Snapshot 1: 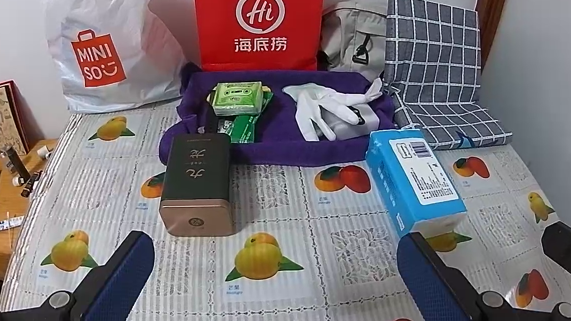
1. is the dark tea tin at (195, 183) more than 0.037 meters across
Yes
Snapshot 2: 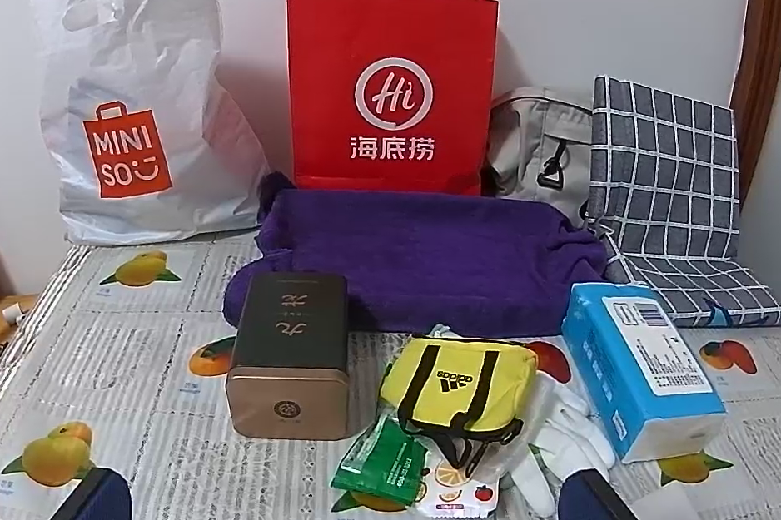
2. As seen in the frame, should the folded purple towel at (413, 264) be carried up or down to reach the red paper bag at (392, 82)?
Up
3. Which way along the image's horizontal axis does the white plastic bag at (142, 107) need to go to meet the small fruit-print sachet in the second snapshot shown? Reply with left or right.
Right
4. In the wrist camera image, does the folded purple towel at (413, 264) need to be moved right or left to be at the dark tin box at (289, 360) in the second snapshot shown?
Left
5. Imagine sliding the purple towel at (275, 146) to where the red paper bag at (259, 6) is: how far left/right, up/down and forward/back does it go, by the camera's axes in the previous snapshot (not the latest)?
Left by 0.029 meters, up by 0.245 meters, forward by 0.064 meters
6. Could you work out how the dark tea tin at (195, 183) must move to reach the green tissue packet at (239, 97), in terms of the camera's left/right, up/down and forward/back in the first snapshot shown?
Right by 0.034 meters, up by 0.122 meters, forward by 0.137 meters
